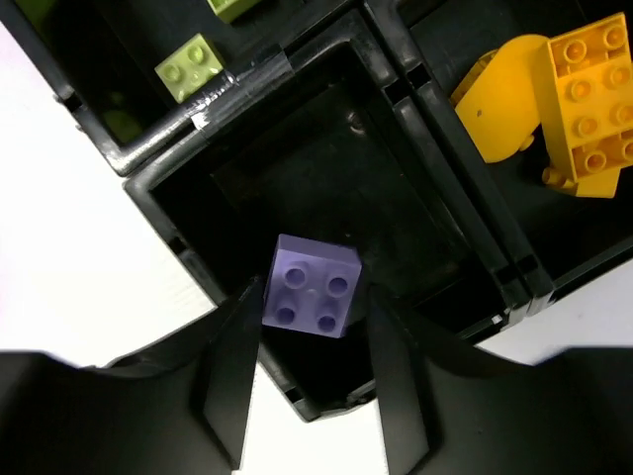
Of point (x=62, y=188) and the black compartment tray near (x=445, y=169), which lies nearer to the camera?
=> the black compartment tray near (x=445, y=169)
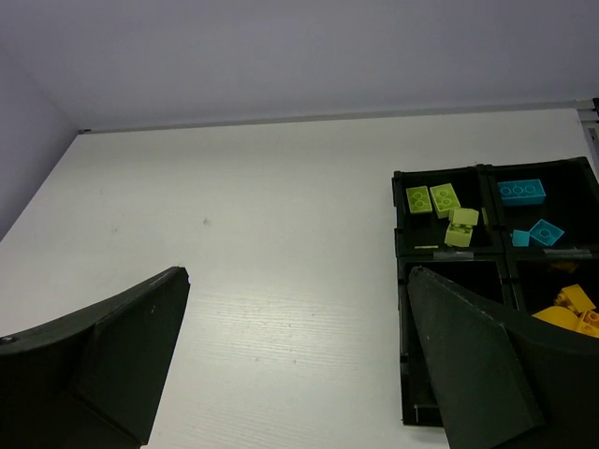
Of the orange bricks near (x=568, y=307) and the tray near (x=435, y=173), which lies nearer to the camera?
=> the orange bricks
